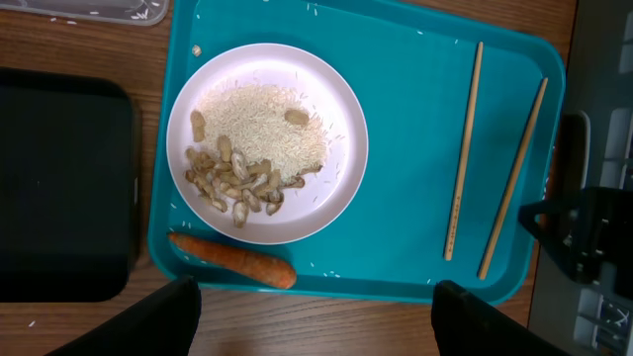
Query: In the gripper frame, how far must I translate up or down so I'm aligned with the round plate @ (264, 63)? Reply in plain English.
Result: The vertical component of the round plate's offset from the gripper axis, in the wrist image, is 3.7 cm up.
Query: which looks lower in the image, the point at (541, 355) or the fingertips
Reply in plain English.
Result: In the image, the point at (541, 355) appears lower than the fingertips.
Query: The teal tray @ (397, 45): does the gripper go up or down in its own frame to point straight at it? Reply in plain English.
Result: In the gripper frame, pointing straight at the teal tray @ (397, 45) requires the gripper to move up.
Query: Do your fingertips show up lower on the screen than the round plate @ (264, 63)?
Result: Yes.
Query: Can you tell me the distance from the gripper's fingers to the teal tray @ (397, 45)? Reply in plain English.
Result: The teal tray is located 30.2 cm from the end effector's fingertips.
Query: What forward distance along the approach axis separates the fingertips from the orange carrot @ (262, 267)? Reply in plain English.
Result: The fingertips would come level with the orange carrot after a forward move of 16.4 cm.
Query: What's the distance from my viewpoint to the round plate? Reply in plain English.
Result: By my estimate, the round plate is 30.0 cm from the camera.
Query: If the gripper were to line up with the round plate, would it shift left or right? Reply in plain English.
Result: Measured against the claw, the round plate lies left.
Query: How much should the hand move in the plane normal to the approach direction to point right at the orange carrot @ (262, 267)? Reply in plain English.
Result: To line the gripper up with the orange carrot @ (262, 267) in its own frame, it should move 5.1 cm left and 13.6 cm down.
